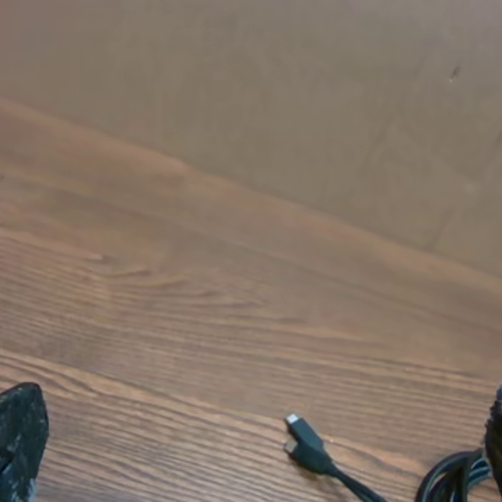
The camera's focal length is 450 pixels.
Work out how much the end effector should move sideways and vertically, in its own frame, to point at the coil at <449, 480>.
120 mm right, then 202 mm down.
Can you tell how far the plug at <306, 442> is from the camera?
293 mm.
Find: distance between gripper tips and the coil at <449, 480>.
272 mm.
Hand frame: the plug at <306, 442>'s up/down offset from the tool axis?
168 mm down.
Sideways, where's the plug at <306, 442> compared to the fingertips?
22 mm right.
